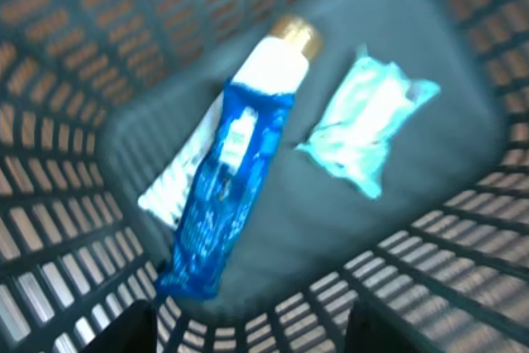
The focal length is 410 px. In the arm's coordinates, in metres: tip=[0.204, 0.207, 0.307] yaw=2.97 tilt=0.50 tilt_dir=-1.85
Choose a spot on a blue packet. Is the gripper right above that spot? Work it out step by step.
Blue packet: pixel (232, 171)
Where the gripper would land: (227, 229)
Gap right in the image ≈ 0.003 m
Gap up in the image ≈ 0.047 m
Image right, in the arm's axes = (cos(yaw), sin(yaw)) = (cos(2.97), sin(2.97)) = (-0.985, 0.171)
Image up, in the arm's axes = (-sin(yaw), cos(yaw)) = (-0.171, -0.985)
Move = gap right × image right + gap up × image up = 0.003 × (-0.985, 0.171) + 0.047 × (-0.171, -0.985) = (-0.011, -0.046) m
New position = tip + move = (0.204, 0.207) + (-0.011, -0.046) = (0.193, 0.161) m
Length of the move = √((-0.011)² + (-0.046)²) = 0.047 m
Lined up (within 0.02 m)? 0.047 ≥ 0.02, so no
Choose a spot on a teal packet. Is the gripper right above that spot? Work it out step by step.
Teal packet: pixel (377, 98)
Where the gripper would land: (227, 229)
Gap right in the image ≈ 0.128 m
Gap up in the image ≈ 0.112 m
Image right, in the arm's axes = (cos(yaw), sin(yaw)) = (cos(2.97), sin(2.97)) = (-0.985, 0.171)
Image up, in the arm's axes = (-sin(yaw), cos(yaw)) = (-0.171, -0.985)
Move = gap right × image right + gap up × image up = 0.128 × (-0.985, 0.171) + 0.112 × (-0.171, -0.985) = (-0.145, -0.088) m
New position = tip + move = (0.204, 0.207) + (-0.145, -0.088) = (0.059, 0.119) m
Length of the move = √((-0.145)² + (-0.088)²) = 0.170 m
Lined up (within 0.02 m)? 0.170 ≥ 0.02, so no
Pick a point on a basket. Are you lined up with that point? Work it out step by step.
Basket: pixel (39, 60)
Where the gripper would land: (227, 229)
Gap right in the image ≈ -0.117 m
Gap up in the image ≈ 0.110 m
Image right, in the arm's axes = (cos(yaw), sin(yaw)) = (cos(2.97), sin(2.97)) = (-0.985, 0.171)
Image up, in the arm's axes = (-sin(yaw), cos(yaw)) = (-0.171, -0.985)
Move = gap right × image right + gap up × image up = -0.117 × (-0.985, 0.171) + 0.110 × (-0.171, -0.985) = (0.096, -0.128) m
New position = tip + move = (0.204, 0.207) + (0.096, -0.128) = (0.300, 0.079) m
Length of the move = √(0.096² + (-0.128)²) = 0.160 m
Lined up (within 0.02 m)? 0.160 ≥ 0.02, so no
